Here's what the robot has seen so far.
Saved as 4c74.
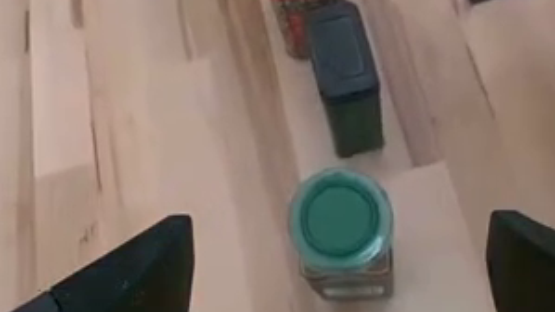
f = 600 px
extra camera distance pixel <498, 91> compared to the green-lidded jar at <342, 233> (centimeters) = 12.2
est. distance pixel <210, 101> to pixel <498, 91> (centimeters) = 18.9
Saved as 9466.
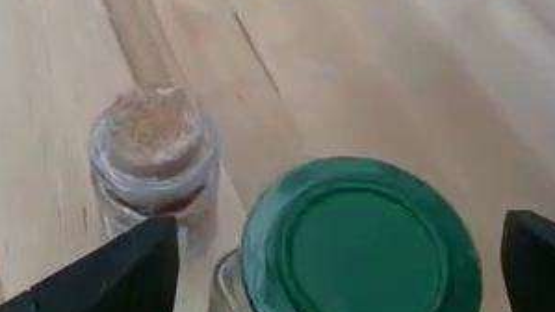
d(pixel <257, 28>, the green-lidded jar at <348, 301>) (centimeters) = 20.7
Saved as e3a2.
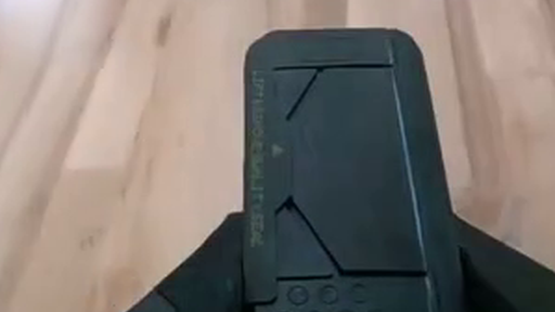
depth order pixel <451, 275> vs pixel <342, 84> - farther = pixel <342, 84>
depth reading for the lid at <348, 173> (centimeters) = 9.6
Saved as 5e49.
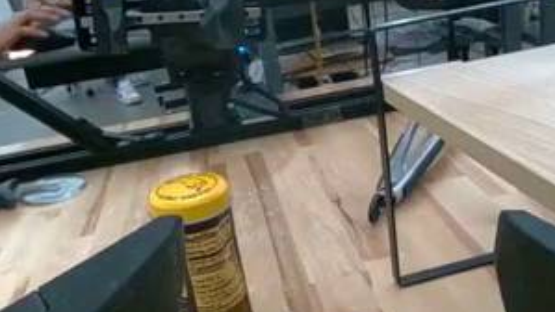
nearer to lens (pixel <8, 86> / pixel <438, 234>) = pixel <438, 234>
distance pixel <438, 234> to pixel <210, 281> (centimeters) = 20.6
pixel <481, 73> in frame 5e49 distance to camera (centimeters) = 35.3
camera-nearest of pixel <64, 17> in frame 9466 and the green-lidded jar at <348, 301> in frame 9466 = green-lidded jar at <348, 301> in frame 9466
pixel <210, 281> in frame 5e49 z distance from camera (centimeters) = 36.1
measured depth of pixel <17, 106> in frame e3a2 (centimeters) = 43.0
